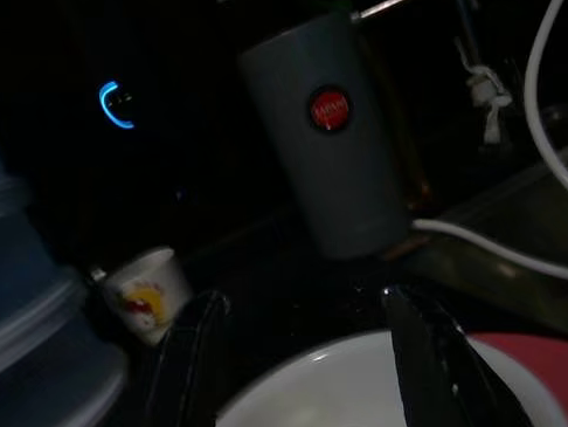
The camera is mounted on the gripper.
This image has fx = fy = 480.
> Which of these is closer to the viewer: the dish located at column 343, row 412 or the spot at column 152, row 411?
The spot at column 152, row 411, by the look of it.
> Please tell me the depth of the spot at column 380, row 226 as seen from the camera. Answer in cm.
50.3 cm from the camera.
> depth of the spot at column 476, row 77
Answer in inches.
About 24.3 in.
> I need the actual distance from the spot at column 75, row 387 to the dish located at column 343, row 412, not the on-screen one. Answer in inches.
Straight line: 11.7 in.
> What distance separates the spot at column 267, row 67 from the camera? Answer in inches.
About 18.3 in.
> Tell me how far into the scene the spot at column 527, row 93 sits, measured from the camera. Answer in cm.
48.7 cm, roughly.
